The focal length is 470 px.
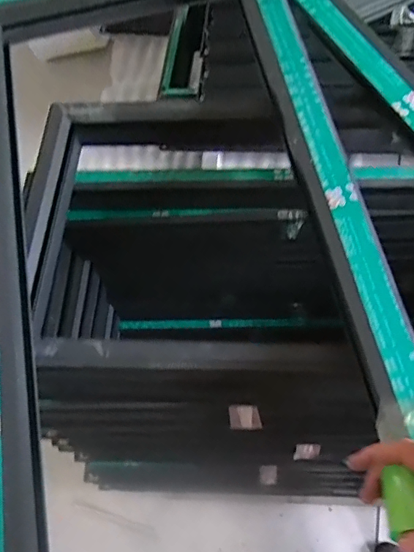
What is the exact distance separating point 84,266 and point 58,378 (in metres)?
0.450

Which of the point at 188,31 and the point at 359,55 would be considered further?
the point at 188,31

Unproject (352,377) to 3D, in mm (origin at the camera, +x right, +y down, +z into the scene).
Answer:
(211, 149, 649)

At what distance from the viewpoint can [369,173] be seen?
943 millimetres

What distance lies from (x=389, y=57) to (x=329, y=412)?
58.0 centimetres

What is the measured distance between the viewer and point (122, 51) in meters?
2.405

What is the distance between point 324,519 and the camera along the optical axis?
3.862ft

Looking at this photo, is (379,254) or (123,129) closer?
(379,254)

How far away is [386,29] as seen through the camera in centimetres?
154.6

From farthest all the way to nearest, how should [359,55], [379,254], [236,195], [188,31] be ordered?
[188,31], [236,195], [359,55], [379,254]

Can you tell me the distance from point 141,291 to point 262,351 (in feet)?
2.247

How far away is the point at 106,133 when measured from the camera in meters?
1.063

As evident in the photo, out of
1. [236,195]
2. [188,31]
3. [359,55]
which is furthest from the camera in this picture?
[188,31]

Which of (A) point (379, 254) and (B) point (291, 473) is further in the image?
(B) point (291, 473)

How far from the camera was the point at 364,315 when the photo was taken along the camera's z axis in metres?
0.612

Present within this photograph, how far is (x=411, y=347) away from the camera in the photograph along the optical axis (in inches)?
22.50

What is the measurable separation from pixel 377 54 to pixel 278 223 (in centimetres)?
30.9

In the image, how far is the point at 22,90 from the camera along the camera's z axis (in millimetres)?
2569

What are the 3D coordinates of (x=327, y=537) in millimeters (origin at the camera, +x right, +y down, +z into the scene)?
(344, 736, 1154)

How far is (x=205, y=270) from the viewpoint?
1223 millimetres

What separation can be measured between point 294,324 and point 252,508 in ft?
1.810

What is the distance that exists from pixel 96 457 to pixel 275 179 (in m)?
0.756

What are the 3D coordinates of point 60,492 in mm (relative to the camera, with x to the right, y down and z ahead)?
(-452, 667, 1349)
